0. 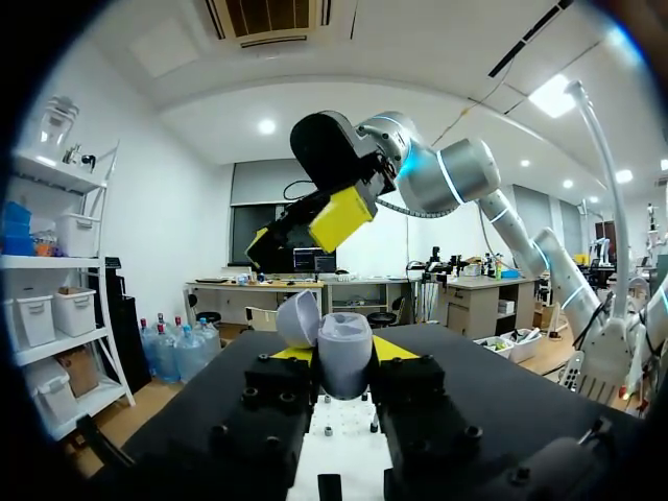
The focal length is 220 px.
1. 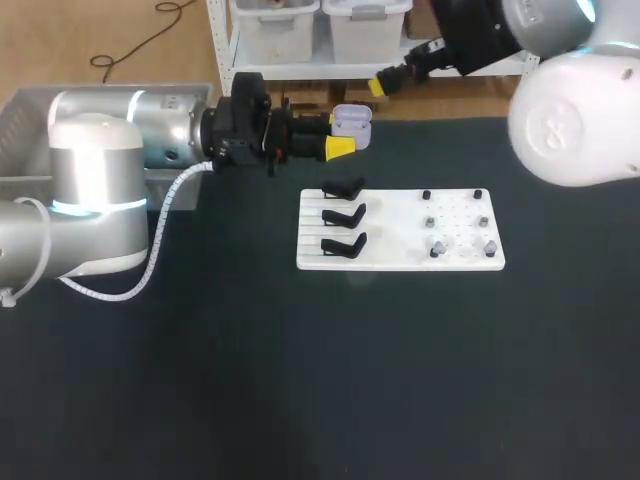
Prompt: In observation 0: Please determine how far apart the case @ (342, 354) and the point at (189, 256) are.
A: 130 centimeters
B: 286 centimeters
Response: B: 286 centimeters

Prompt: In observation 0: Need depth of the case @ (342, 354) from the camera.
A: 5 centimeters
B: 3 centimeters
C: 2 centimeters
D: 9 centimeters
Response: D: 9 centimeters

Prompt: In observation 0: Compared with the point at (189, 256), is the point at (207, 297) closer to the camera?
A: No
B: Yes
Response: A: No

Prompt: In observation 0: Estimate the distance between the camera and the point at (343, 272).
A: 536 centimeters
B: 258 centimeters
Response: B: 258 centimeters

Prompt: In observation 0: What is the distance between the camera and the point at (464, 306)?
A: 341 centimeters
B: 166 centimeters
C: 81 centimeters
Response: B: 166 centimeters

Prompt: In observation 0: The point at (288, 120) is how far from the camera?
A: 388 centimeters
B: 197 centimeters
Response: B: 197 centimeters

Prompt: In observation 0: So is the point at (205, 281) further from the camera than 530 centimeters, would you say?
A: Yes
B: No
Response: B: No

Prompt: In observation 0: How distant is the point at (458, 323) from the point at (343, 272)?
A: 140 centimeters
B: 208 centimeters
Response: A: 140 centimeters

